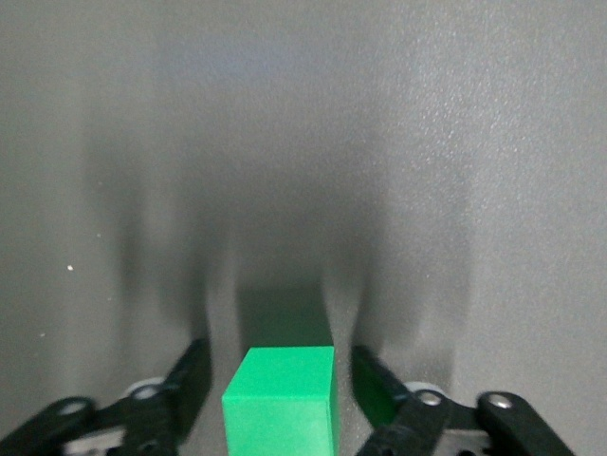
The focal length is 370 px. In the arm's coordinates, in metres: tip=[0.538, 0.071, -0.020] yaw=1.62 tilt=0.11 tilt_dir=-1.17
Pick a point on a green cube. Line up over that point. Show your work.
Green cube: at (281, 412)
Going straight down, the gripper lands at: (283, 371)
Error right in the picture ≈ 0.009 m
Error up in the picture ≈ 0.013 m (measured in the arm's xy plane; from this camera angle, the point appears below the landing spot)
Picture right, in the arm's axes = (cos(yaw), sin(yaw)) = (cos(1.62), sin(1.62)) = (-0.049, 0.999)
Picture up, in the arm's axes = (-sin(yaw), cos(yaw)) = (-0.999, -0.049)
Move = error right · picture right + error up · picture up = 0.009 · (-0.049, 0.999) + 0.013 · (-0.999, -0.049) = (-0.013, 0.008) m
Target = tip + move = (0.538, 0.071) + (-0.013, 0.008) = (0.525, 0.079) m
Length of the move = √((-0.013)² + 0.008²) = 0.015 m
Already lined up (within 0.02 m)? 0.015 < 0.02, so yes
